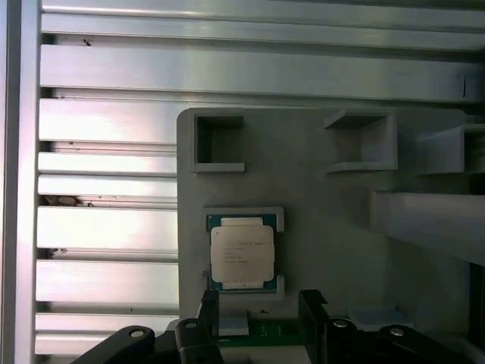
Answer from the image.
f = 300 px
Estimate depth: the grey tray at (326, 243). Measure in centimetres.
22.0cm
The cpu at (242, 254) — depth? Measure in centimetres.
20.3cm
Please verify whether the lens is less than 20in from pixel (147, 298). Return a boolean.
true
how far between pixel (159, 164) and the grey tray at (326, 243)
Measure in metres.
0.136m
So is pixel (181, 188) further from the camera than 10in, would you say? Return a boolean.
false
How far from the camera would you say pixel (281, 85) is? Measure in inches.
8.8in
